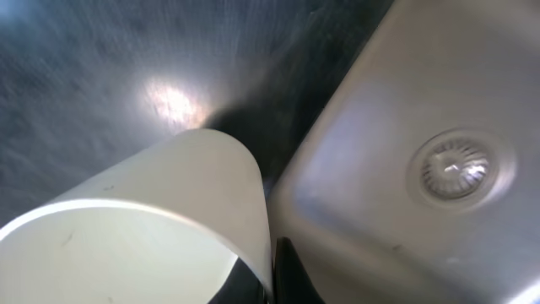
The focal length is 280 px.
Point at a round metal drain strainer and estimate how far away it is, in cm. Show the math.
Location: (456, 163)
Edges: (422, 168), (488, 168)
Span in pixels = 488 − 422 = 66 px
Real span ≈ 3.5 cm
Depth = focal length × real span ÷ span in pixels = 280 × 3.5 ÷ 66 = 14.8 cm
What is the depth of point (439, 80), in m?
0.135
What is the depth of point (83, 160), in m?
0.171
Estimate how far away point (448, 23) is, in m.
0.126
